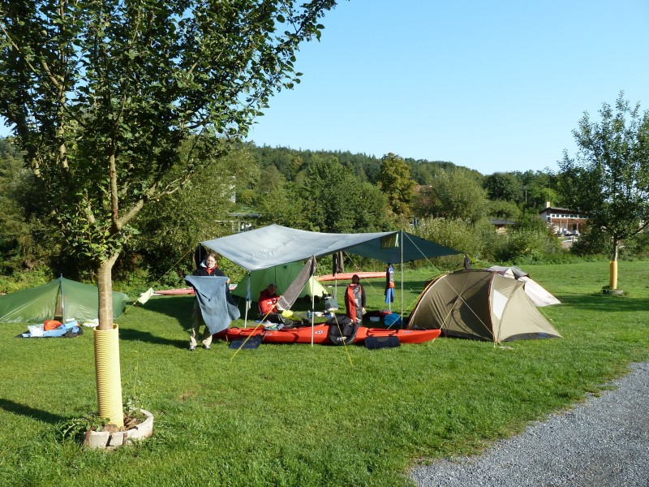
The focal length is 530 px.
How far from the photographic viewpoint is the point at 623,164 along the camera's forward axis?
59.8ft

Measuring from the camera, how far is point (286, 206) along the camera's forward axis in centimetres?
3369

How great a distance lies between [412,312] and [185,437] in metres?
6.90

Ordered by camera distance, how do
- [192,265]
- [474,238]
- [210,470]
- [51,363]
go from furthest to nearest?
[474,238], [192,265], [51,363], [210,470]

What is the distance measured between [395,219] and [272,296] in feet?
117

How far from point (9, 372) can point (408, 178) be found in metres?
64.5

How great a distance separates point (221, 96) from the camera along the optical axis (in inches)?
207

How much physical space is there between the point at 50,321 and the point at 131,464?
29.0 ft

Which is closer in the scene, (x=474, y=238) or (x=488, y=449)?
(x=488, y=449)

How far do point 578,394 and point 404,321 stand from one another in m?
5.41

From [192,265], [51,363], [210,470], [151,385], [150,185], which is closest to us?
[210,470]

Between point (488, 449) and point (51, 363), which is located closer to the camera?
point (488, 449)

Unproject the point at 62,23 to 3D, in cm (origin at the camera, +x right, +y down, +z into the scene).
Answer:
(-211, -177, 427)

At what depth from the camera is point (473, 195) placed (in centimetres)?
5512

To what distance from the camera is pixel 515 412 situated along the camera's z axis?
5.99 meters

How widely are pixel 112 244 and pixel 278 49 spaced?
2.56m

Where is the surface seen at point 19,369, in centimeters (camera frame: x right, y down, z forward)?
(-485, 200, 840)

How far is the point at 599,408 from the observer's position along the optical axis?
620cm

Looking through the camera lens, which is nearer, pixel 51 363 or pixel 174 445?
pixel 174 445

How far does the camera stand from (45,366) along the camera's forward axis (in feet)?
28.3

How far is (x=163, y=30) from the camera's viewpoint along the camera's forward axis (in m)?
4.92

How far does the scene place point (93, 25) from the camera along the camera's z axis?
440cm

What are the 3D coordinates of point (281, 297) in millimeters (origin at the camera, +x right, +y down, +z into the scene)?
(-831, 1053, 10312)
